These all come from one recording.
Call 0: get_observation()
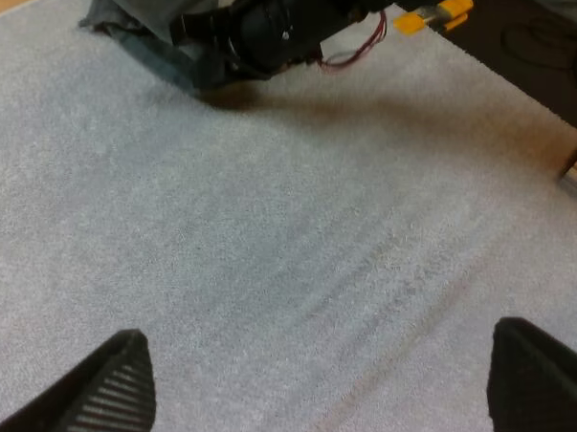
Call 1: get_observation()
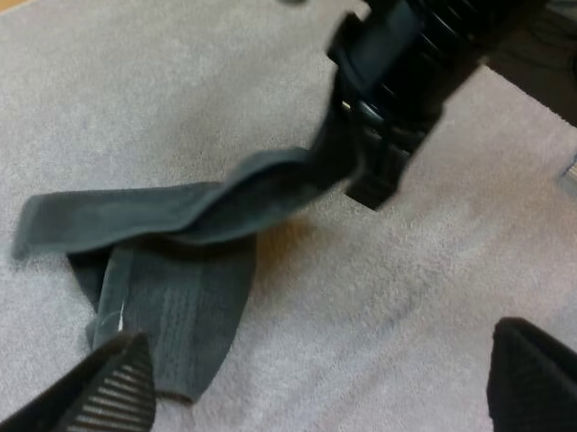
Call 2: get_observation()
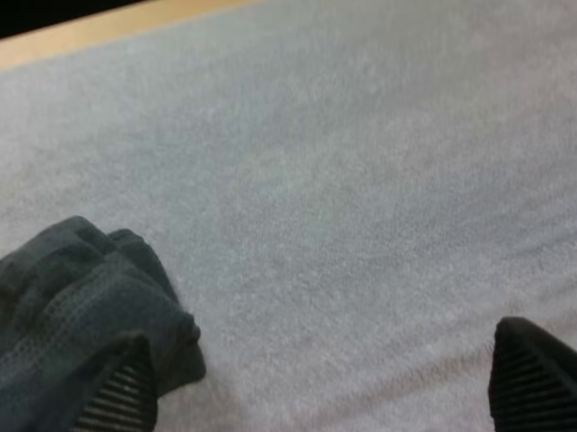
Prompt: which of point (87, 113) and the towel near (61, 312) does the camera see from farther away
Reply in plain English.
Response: Of point (87, 113) and the towel near (61, 312), the more distant from the viewpoint is point (87, 113).

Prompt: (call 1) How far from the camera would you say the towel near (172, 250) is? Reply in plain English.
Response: The distance between the camera and the towel near (172, 250) comes out to 480 millimeters.

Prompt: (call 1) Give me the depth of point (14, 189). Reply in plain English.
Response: The distance between the lens and point (14, 189) is 494 millimeters.

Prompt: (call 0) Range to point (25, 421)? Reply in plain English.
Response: Seen from the camera, point (25, 421) lies at a depth of 70 millimeters.

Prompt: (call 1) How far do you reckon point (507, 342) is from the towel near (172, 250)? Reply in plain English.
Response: In the real scene, point (507, 342) and the towel near (172, 250) are separated by 409 millimeters, point to point.

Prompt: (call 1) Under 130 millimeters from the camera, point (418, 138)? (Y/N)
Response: N

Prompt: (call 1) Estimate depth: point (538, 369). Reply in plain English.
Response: Seen from the camera, point (538, 369) lies at a depth of 82 millimeters.

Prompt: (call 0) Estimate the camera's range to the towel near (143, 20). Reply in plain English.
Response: The distance between the camera and the towel near (143, 20) comes out to 571 millimeters.

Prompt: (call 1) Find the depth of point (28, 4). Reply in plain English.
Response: The camera is separated from point (28, 4) by 612 millimeters.

